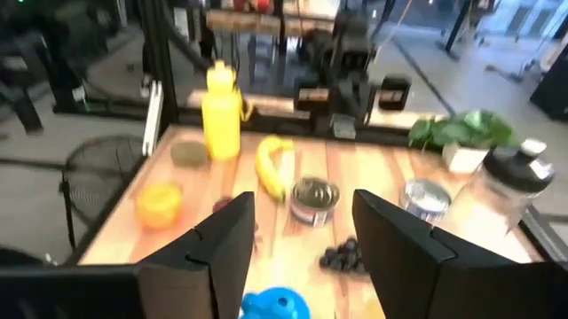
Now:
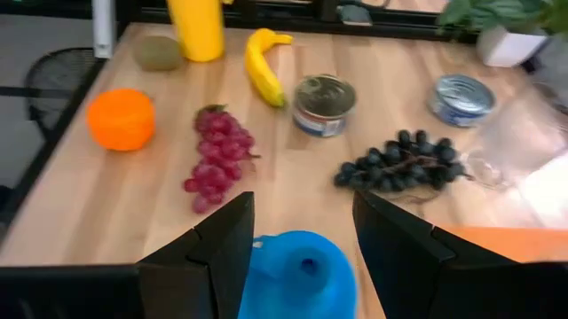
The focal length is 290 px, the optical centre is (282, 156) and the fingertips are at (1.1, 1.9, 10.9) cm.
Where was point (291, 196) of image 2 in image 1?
[284, 272]
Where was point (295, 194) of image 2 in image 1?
[287, 270]
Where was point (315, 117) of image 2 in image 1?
[307, 210]
